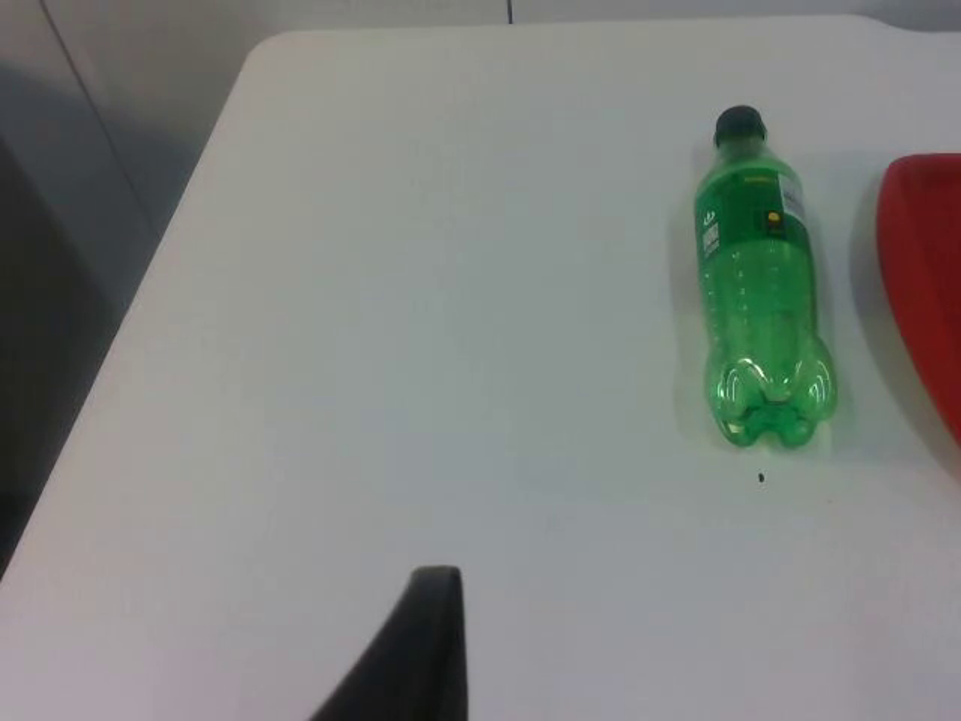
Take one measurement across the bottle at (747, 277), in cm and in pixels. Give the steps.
Real size ≈ 5.7 cm
Endpoints: (700, 281), (813, 273)
Size in the image = √((813 - 700)² + (281 - 273)²) = 113 px
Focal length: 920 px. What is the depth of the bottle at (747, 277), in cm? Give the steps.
Depth = focal length · real size / size in the image = 920 · 5.7 / 113 = 46.4 cm
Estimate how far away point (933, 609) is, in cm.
40.9
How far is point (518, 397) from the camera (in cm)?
50.5
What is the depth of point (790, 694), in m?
0.391
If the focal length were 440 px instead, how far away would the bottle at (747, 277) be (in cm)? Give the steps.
Depth = focal length · real size / size in the image = 440 · 5.7 / 113 = 22.2 cm
